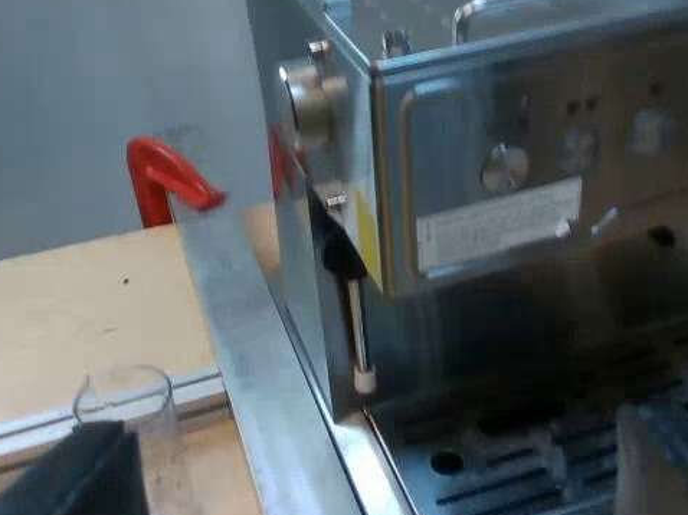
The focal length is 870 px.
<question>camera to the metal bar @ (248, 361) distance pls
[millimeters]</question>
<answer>584 mm.</answer>
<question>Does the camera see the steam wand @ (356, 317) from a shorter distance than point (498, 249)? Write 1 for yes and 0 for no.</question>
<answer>0</answer>
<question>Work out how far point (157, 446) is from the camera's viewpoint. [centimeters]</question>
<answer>I'd estimate 47.4 cm.</answer>
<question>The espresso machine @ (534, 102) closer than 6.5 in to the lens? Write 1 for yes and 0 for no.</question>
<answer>0</answer>
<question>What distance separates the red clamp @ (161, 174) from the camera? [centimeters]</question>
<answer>Roughly 77.7 cm.</answer>
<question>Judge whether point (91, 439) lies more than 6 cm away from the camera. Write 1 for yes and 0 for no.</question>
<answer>1</answer>
